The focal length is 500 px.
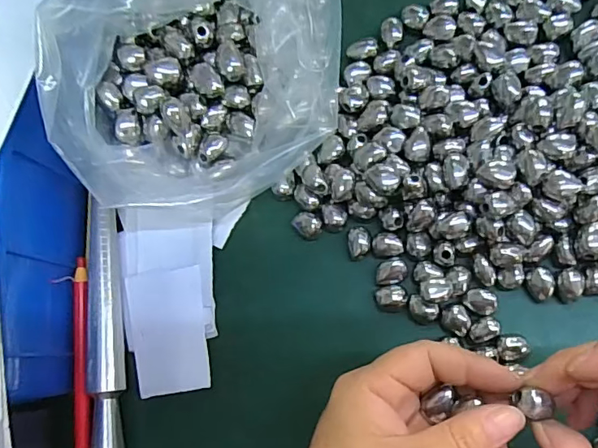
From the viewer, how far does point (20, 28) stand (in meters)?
0.27

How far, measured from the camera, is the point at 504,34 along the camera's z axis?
1.034ft

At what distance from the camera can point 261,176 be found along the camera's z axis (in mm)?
317

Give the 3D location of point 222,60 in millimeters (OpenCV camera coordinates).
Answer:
(-40, -87, 298)

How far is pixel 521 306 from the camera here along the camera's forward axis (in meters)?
0.28

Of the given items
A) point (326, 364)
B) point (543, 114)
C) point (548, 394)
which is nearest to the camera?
point (548, 394)

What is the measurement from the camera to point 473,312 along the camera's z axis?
0.28m

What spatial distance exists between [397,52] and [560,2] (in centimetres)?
10.0

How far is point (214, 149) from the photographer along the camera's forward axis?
0.30 m

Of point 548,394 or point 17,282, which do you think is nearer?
point 548,394

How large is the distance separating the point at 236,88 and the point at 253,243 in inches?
3.63

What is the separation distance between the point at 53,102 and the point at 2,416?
0.15m

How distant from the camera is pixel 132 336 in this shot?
0.32 meters

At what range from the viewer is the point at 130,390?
31.1cm

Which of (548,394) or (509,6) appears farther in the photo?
(509,6)

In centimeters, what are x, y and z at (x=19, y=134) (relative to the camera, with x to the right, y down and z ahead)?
(-14.6, -4.4, 29.0)

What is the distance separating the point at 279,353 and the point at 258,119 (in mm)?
143

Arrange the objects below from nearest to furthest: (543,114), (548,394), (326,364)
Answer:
1. (548,394)
2. (543,114)
3. (326,364)

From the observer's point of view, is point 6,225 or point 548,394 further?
point 6,225

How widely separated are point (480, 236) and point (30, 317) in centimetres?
26.3

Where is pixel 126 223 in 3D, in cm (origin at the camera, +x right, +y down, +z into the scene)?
(-11.0, 0.3, 34.1)

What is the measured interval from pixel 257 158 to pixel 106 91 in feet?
0.29

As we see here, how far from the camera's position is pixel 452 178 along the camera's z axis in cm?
27.4
